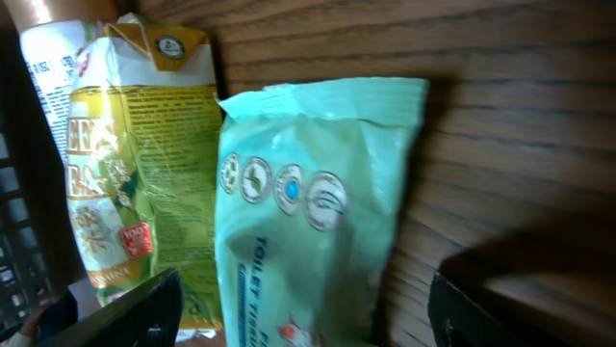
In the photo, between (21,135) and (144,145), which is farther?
(21,135)

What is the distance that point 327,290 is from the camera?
86 millimetres

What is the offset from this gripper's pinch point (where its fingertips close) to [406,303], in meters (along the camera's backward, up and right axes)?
(-0.011, -0.010, 0.035)

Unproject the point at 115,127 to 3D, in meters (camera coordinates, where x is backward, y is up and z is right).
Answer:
(-0.118, 0.017, -0.072)

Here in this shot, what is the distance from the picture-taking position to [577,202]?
70 mm

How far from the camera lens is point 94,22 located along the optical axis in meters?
0.161

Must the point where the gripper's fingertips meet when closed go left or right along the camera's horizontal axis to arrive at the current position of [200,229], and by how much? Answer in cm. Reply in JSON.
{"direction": "left", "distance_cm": 4.6}

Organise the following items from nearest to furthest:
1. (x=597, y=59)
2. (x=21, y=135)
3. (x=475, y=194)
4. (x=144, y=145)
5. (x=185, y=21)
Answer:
(x=597, y=59), (x=475, y=194), (x=144, y=145), (x=185, y=21), (x=21, y=135)

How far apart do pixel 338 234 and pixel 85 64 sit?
0.115 m

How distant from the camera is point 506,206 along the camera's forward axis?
79 millimetres

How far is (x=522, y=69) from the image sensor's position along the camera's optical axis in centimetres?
7.0

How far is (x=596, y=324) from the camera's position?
0.240 ft

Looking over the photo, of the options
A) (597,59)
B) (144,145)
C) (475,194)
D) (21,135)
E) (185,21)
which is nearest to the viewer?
(597,59)

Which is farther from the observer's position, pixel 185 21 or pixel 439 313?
pixel 185 21

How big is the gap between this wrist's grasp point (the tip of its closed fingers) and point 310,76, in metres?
0.069

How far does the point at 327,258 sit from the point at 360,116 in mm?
39

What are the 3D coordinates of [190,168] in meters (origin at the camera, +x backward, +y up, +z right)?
(-0.129, 0.002, -0.048)

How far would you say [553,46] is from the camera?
66 mm

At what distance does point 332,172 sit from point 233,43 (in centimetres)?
8.0

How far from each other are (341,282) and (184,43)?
0.107m

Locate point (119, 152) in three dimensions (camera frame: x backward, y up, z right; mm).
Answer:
(-121, 7, -72)

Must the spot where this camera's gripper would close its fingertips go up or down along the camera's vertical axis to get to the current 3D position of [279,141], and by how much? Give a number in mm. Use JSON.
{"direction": "up", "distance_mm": 44}

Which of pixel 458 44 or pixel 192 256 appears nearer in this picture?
pixel 458 44

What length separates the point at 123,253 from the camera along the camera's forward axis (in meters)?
0.134

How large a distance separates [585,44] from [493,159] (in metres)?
0.029

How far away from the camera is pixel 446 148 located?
85mm

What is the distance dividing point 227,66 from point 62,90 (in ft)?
0.316
